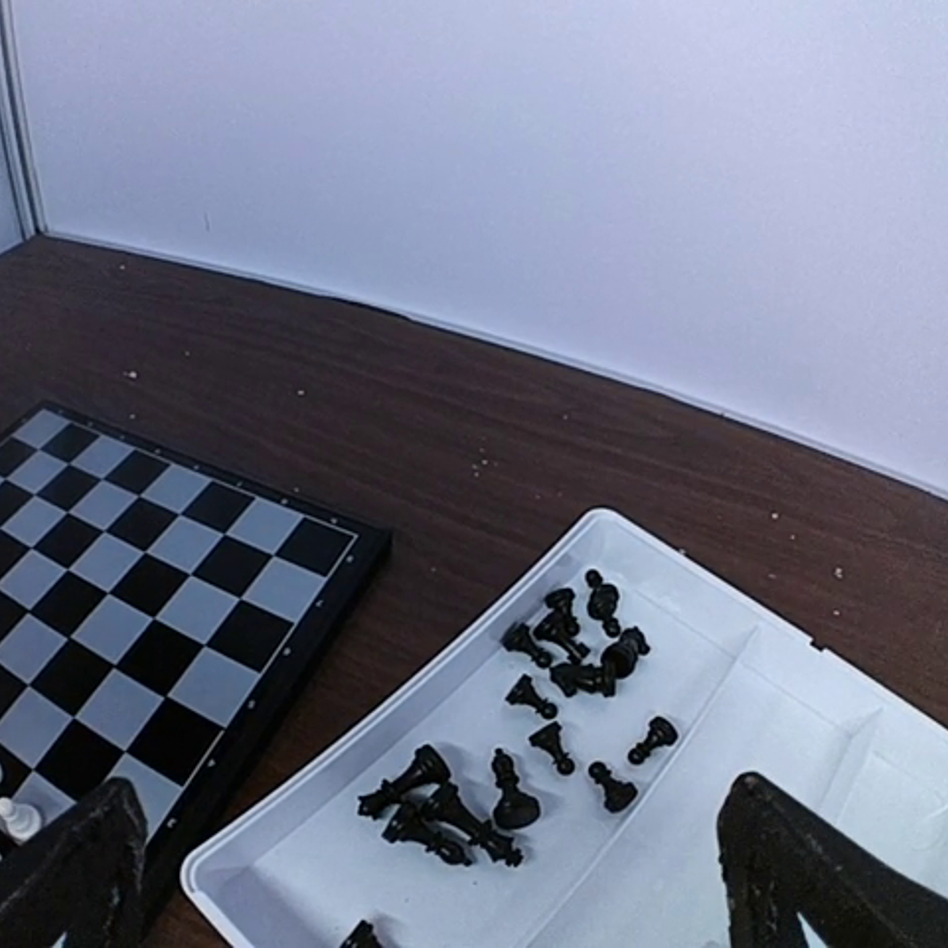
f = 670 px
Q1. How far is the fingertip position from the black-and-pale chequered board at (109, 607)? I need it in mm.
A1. Roughly 267 mm.

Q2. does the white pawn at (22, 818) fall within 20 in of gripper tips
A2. Yes

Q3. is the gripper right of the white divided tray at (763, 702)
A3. No

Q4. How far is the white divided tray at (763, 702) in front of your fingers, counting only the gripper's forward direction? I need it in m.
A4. The white divided tray at (763, 702) is 0.163 m ahead.

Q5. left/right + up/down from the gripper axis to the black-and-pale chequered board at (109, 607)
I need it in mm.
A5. The in-plane displacement from the gripper axis to the black-and-pale chequered board at (109, 607) amounts to 160 mm to the left and 99 mm down.

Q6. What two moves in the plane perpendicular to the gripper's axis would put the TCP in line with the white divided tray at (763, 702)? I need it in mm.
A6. In the gripper's own frame, pointing the fingers straight at the white divided tray at (763, 702) calls for a shift of 170 mm to the right and 141 mm down.

